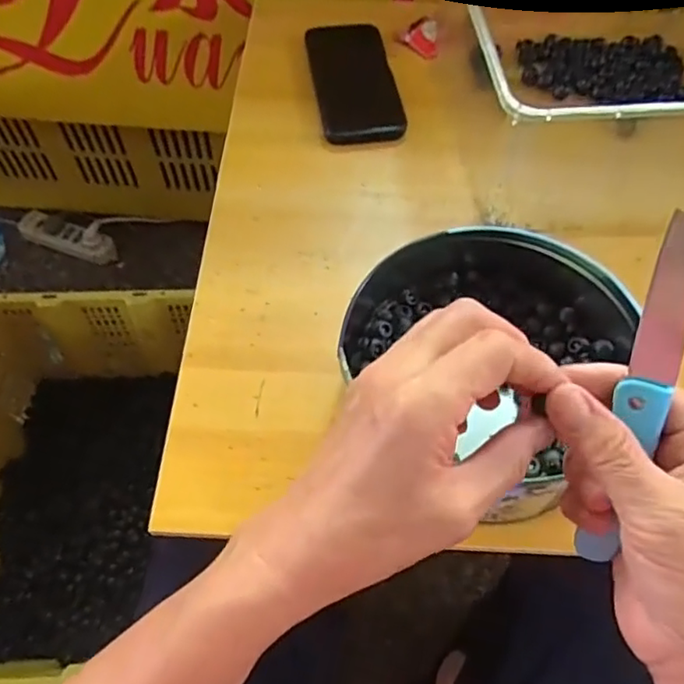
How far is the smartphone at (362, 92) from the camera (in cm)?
60.2
